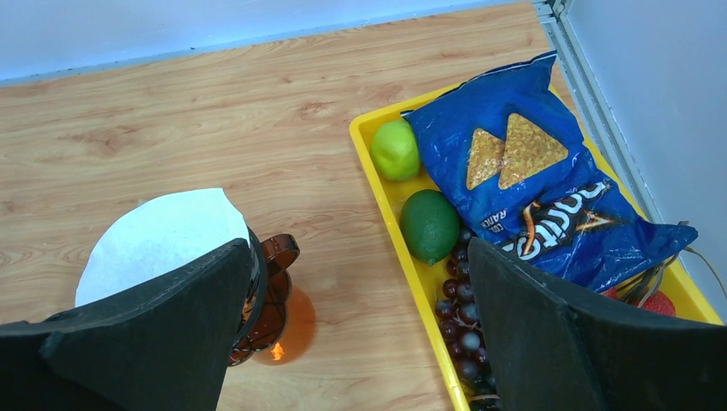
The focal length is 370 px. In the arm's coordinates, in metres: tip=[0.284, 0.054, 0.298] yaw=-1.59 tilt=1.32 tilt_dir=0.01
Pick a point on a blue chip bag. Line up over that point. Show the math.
Blue chip bag: at (508, 162)
Going straight down, the gripper lands at: (383, 329)
Gap right in the picture: about 0.128 m
Gap up in the picture: about 0.134 m
Picture right, in the arm's axes = (cos(yaw), sin(yaw)) = (cos(-1.59), sin(-1.59)) = (-0.019, -1.000)
Picture up, in the arm's axes = (-sin(yaw), cos(yaw)) = (1.000, -0.019)
Move = gap right * picture right + gap up * picture up = 0.128 * (-0.019, -1.000) + 0.134 * (1.000, -0.019) = (0.132, -0.131) m
New position = tip + move = (0.284, 0.054) + (0.132, -0.131) = (0.416, -0.077) m
Distance to move = sqrt(0.132^2 + (-0.131)^2) = 0.186 m
Lined up before moving (within 0.02 m)? 0.186 >= 0.02, so no
